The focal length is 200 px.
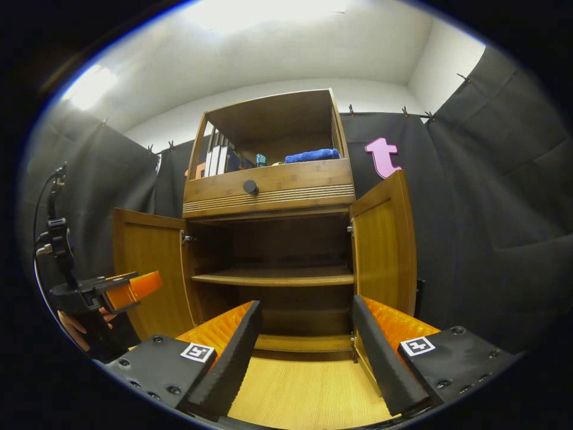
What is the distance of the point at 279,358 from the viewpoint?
50.1cm

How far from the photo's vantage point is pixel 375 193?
0.310 m

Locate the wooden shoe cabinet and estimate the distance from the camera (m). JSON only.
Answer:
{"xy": [270, 185], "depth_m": 0.573}

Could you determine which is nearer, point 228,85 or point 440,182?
point 440,182

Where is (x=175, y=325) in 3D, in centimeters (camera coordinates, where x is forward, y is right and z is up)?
(46.9, -39.3, -42.1)

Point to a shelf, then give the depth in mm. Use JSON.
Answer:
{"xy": [276, 276], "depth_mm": 618}

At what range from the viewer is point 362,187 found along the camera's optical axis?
0.913 metres

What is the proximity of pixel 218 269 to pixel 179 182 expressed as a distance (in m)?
0.876

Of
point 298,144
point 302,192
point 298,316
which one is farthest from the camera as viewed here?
point 298,144

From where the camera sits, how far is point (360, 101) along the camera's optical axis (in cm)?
168.4

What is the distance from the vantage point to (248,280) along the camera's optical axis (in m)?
0.583

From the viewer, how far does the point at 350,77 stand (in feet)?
5.946

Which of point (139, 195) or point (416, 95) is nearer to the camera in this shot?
point (139, 195)

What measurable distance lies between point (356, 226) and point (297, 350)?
53.9cm

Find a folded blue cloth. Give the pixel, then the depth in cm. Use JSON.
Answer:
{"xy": [311, 156], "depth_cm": 60.0}

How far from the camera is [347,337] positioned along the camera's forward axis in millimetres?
572

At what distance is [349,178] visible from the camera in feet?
1.719

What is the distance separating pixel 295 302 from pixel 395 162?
97.3cm

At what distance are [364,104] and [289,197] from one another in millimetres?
1933

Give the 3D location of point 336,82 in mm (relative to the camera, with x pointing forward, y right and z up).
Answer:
(1827, 584, 1919)
